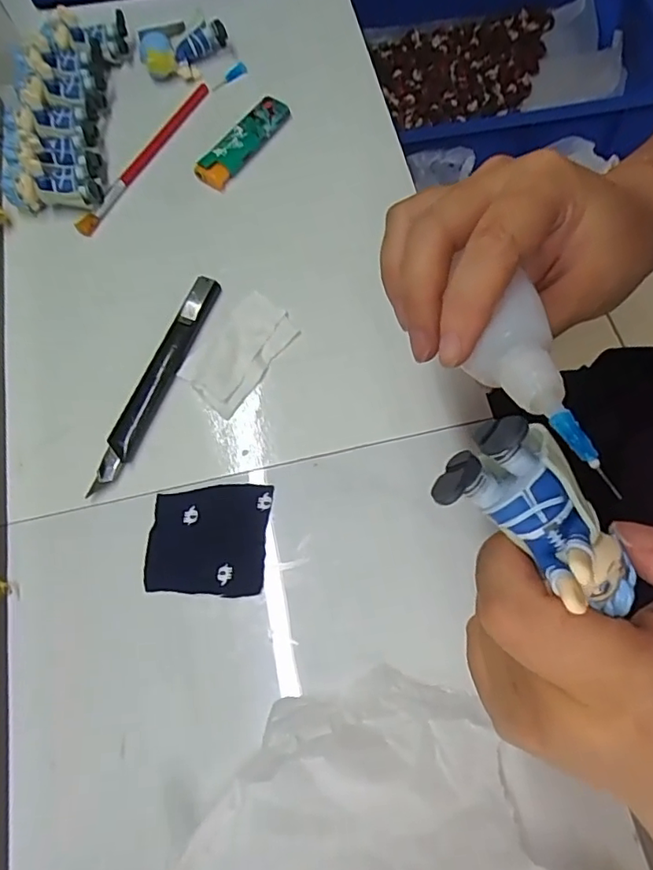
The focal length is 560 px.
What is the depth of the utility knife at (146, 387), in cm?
32.0
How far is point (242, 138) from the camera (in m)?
0.381
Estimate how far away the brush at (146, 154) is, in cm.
39.2
